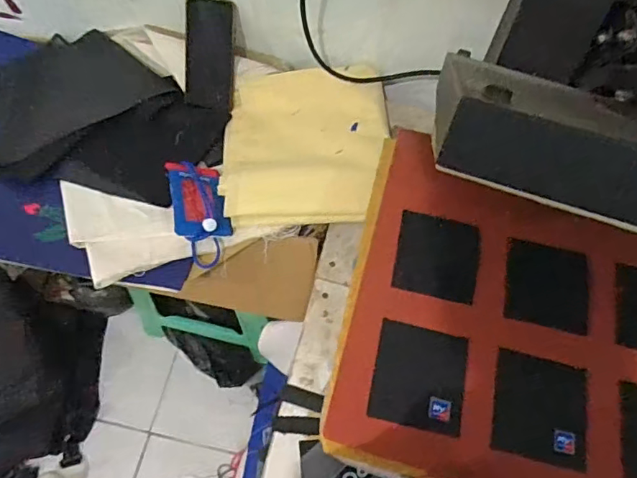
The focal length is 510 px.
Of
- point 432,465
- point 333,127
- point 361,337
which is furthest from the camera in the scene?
point 333,127

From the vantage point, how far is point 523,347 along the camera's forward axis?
20.86 inches

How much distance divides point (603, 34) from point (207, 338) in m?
0.975

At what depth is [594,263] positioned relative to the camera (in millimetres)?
567

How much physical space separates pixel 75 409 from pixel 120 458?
0.162 meters

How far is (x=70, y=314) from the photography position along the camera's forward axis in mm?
1254

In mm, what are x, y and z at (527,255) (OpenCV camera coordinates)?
(238, 18, 586)

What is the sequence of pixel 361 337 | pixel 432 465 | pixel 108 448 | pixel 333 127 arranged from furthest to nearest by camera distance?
pixel 108 448
pixel 333 127
pixel 361 337
pixel 432 465

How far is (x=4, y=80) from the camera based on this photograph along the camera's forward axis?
75.9 centimetres

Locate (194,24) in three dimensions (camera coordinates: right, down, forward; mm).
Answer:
(-188, -324, 778)

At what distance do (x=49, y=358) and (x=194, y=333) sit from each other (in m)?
0.344

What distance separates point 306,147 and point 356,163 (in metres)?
0.094

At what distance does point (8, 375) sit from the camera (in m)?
1.166

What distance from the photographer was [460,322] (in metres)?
0.534

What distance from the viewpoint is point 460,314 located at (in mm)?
540

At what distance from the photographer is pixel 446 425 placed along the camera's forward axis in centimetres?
48.9

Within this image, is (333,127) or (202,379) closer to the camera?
(333,127)

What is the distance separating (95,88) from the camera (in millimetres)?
815

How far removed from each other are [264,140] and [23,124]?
0.361 metres

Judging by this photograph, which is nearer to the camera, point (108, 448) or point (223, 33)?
point (223, 33)

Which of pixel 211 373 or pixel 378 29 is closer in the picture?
pixel 378 29

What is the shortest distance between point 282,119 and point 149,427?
2.619 ft

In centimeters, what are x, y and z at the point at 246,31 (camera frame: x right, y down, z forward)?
(-11.5, -33.4, 82.6)
